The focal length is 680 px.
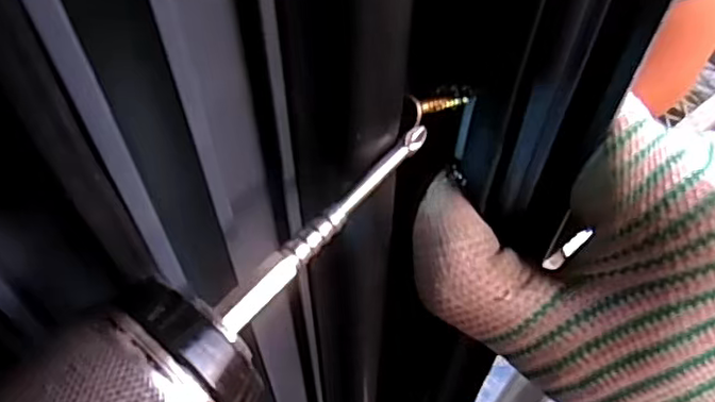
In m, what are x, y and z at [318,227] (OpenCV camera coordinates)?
(-0.008, 0.005, 0.141)

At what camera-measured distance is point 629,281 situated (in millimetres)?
174

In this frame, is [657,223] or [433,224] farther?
[433,224]

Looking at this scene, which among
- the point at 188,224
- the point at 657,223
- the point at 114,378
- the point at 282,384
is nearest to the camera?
the point at 114,378

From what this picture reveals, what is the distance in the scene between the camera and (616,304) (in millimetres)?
177

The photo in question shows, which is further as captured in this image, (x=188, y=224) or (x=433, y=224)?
(x=188, y=224)

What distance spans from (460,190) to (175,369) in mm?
101

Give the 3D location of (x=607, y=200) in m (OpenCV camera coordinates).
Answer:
(0.064, 0.000, 0.173)

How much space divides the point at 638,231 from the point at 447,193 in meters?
0.050

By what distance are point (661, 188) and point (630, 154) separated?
1.1 centimetres

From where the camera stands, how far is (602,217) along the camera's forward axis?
0.175 metres

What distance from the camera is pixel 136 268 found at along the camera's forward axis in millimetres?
123

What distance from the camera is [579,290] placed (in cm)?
18.3

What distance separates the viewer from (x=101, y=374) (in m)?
0.107

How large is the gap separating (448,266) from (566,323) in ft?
0.115

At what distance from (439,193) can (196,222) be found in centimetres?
64.4

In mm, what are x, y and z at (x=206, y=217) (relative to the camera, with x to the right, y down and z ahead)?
(-182, 20, 820)

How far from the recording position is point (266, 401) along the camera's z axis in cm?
86.8

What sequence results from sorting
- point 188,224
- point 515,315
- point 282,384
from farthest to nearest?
point 282,384 > point 188,224 > point 515,315

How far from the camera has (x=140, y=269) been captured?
0.406 feet

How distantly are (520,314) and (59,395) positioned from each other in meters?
0.123

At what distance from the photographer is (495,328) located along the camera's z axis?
0.190 metres

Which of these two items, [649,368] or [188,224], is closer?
[649,368]
